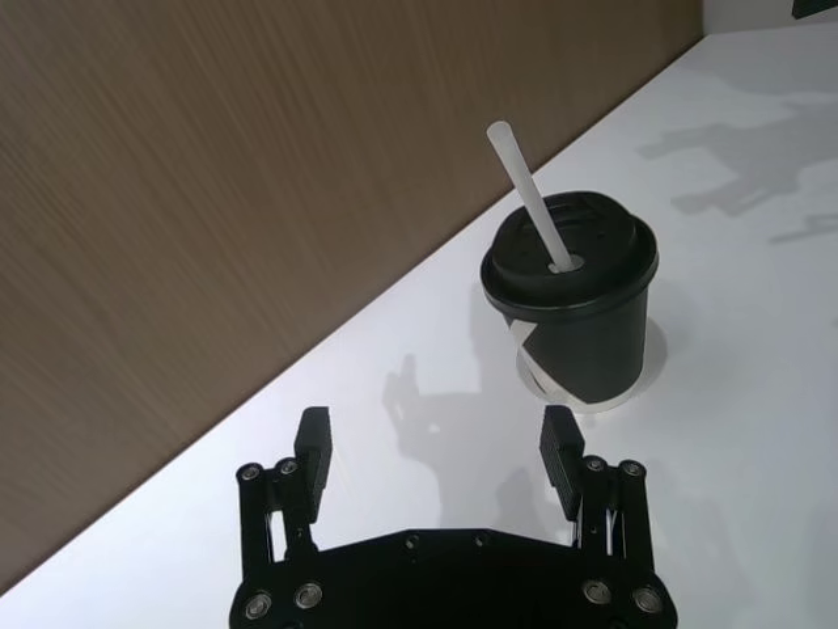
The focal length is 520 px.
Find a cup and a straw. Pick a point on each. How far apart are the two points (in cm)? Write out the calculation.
Cup: pixel (578, 321), depth ≈ 24.2 cm
Straw: pixel (559, 256), depth ≈ 23.5 cm
Gap across the image ≈ 3.2 cm
Depth gap = 24.2 - 23.5 = 0.7 cm
Total distance = √(gap across the image² + depth gap²) = √(3.2² + 0.7²) = 3.3 cm
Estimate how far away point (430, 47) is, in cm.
42.8
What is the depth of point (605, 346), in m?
0.26
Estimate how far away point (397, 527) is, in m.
0.29
